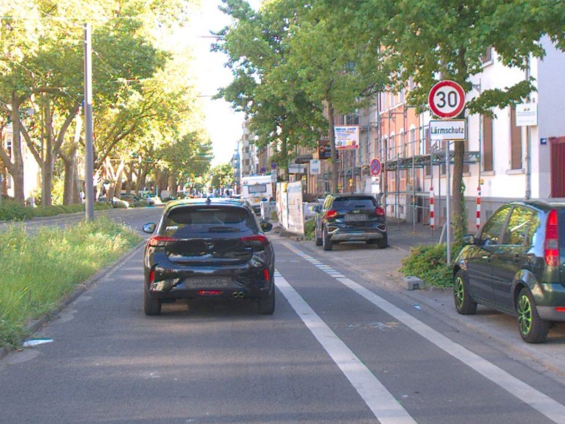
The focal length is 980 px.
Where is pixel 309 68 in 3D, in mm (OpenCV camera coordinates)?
(855, -4367, 31403)

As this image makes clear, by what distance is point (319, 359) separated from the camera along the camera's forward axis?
30.1 ft

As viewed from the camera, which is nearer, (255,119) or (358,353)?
(358,353)

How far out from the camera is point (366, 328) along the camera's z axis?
37.5 ft

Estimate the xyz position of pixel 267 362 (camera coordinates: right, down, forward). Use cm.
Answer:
(-14, 130, 894)

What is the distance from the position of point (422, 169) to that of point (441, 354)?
31.3 metres

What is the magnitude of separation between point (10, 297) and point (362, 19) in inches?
301

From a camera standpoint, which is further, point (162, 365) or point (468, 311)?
point (468, 311)

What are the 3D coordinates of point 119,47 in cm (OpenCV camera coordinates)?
(-1058, -1022, 6310)

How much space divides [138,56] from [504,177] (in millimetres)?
39313

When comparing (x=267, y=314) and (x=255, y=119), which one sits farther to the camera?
(x=255, y=119)

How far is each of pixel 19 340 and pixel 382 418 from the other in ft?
14.7

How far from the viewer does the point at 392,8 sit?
15979 mm

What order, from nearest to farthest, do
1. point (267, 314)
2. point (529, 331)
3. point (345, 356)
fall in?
point (345, 356)
point (529, 331)
point (267, 314)

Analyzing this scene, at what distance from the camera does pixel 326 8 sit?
15.6 metres

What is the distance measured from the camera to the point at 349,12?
1582cm

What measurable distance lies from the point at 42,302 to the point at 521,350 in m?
5.71

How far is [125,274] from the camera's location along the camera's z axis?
18802 mm

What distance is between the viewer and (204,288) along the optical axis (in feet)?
38.4

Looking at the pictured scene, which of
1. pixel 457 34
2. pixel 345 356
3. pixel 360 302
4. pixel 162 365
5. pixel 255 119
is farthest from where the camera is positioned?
pixel 255 119

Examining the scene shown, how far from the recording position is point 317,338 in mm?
10568

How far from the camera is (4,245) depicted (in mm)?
17320

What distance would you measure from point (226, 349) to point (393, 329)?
2494 millimetres
